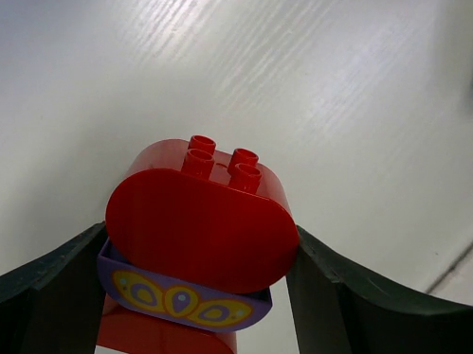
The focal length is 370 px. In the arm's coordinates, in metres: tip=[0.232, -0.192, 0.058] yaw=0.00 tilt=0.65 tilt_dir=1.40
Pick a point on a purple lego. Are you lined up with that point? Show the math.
Purple lego: pixel (146, 292)
Going straight down, the gripper lands at: (197, 232)
Offset right in the image: about -0.020 m
Offset up in the image: about -0.014 m
Image right, in the arm's axes = (cos(yaw), sin(yaw)) = (cos(0.00), sin(0.00)) = (1.000, 0.000)
Image up, in the arm's axes = (-sin(yaw), cos(yaw)) = (0.000, 1.000)
Move = offset right * image right + offset up * image up = -0.020 * (1.000, 0.000) + (-0.014) * (0.000, 1.000) = (-0.020, -0.014) m
Goal = tip + move = (0.232, -0.192) + (-0.020, -0.014) = (0.212, -0.206) m
Distance to move = sqrt((-0.020)^2 + (-0.014)^2) = 0.024 m
Lined up (within 0.02 m)? 0.024 >= 0.02, so no
